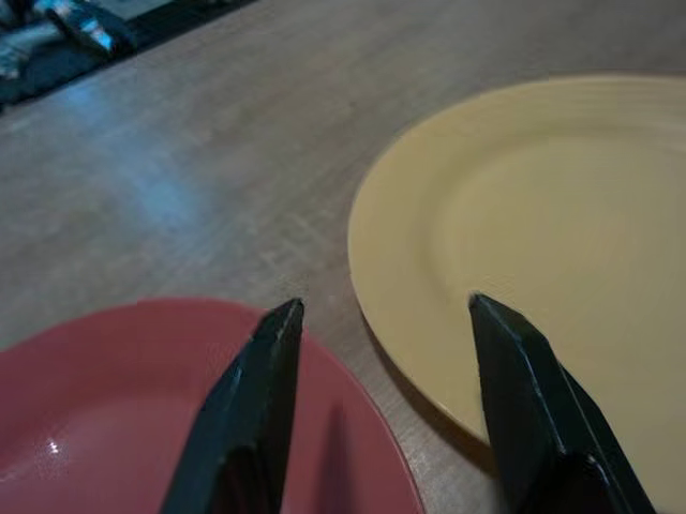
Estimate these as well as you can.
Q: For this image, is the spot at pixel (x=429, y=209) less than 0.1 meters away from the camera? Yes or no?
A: No.
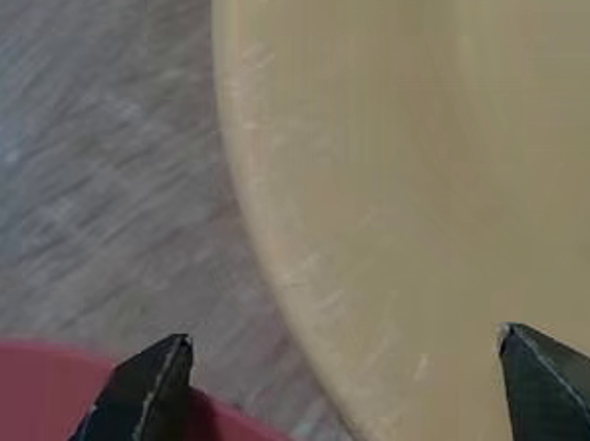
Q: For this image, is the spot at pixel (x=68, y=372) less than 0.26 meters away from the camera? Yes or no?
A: Yes.
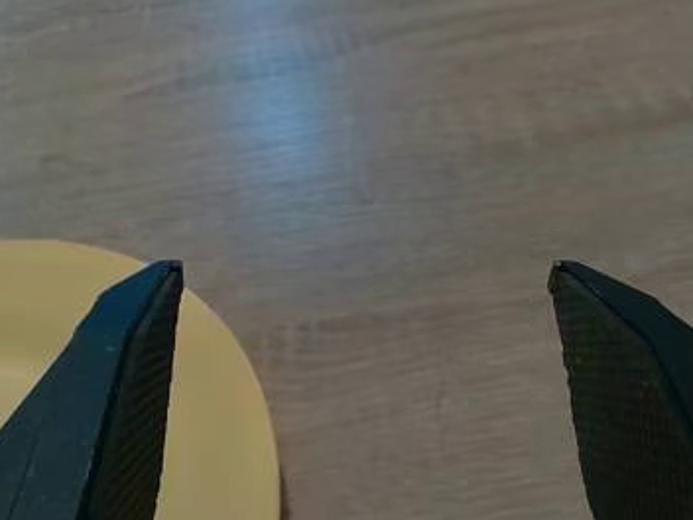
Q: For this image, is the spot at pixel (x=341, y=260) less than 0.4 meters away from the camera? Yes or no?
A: Yes.
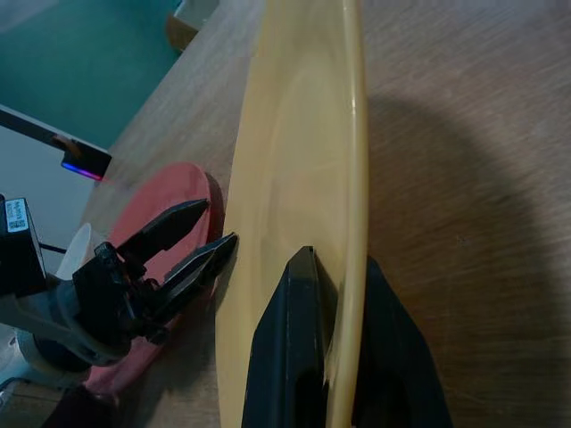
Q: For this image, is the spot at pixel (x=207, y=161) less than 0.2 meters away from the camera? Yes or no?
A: No.
